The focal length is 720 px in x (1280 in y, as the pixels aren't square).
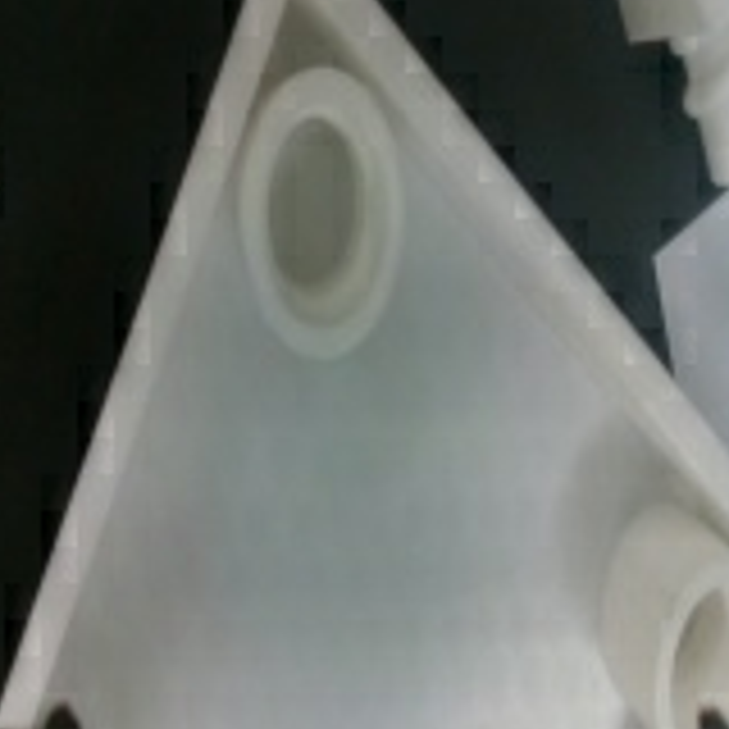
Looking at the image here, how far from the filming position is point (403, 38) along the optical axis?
161mm

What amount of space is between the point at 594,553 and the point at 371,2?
0.103 m

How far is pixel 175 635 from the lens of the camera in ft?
0.574

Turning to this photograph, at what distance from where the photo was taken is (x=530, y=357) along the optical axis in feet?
0.616

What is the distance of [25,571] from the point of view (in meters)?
0.166

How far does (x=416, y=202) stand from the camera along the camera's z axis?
0.580 feet

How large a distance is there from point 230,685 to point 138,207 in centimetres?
7.0

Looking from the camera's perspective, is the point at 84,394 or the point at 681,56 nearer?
the point at 84,394

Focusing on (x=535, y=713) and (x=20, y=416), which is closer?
(x=20, y=416)

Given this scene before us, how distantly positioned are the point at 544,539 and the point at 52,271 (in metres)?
0.129

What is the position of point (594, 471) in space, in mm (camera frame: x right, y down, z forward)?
(62, 16, 195)

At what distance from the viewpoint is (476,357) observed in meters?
0.185

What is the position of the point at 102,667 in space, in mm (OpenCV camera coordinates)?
(-63, 41, 172)

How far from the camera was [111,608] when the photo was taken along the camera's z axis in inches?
6.74

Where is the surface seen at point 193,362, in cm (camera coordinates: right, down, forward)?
(-4.1, 0.0, 16.9)

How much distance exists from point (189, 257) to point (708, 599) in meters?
0.142

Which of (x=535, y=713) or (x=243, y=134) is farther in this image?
(x=535, y=713)

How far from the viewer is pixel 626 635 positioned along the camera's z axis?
19.0cm

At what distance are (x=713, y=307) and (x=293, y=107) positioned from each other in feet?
0.394

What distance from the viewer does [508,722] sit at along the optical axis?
19.8 centimetres

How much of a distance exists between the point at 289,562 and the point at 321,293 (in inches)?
1.58
